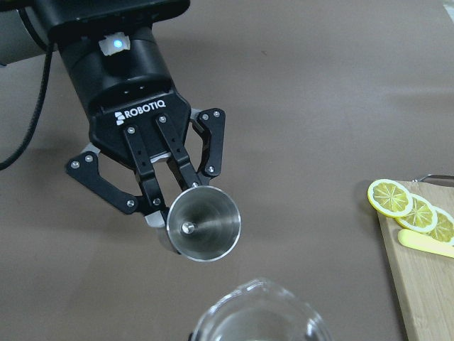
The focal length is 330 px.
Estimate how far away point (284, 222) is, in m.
0.428
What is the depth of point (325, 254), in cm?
41.2
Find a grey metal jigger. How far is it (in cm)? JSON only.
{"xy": [202, 230], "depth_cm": 22.5}
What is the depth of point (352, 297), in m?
0.389
